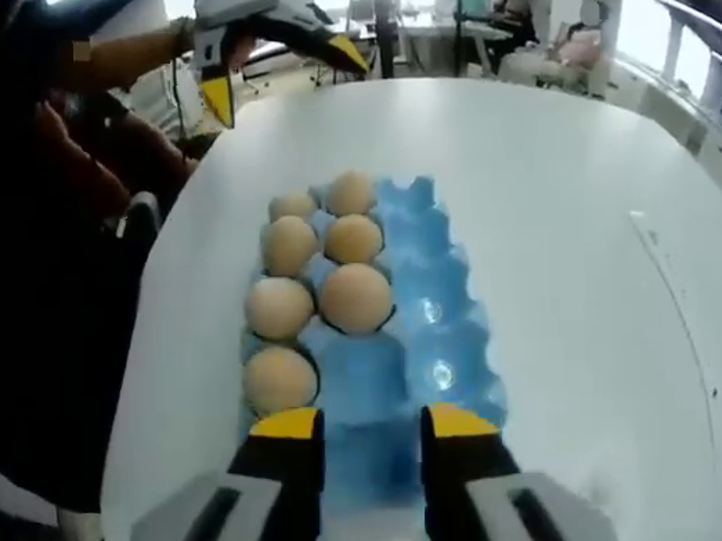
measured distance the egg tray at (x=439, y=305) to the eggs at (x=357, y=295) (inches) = 2.3
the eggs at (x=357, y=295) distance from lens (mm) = 149
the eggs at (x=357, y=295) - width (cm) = 4.0
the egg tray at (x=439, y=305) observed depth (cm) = 17.7
